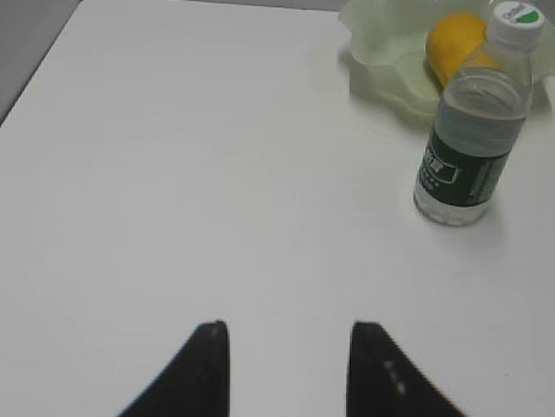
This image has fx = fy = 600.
I'm wondering how far the surface at (394, 214) is from the surface at (298, 179).
Taking depth into account, the surface at (298, 179) and the surface at (394, 214) are 3 inches apart.
Estimate the camera's range to the surface at (320, 416).
The surface at (320, 416) appears at a camera distance of 14 inches.
How far away from the viewer does the surface at (394, 214) sit?
The estimated depth of the surface at (394, 214) from the camera is 19 inches.
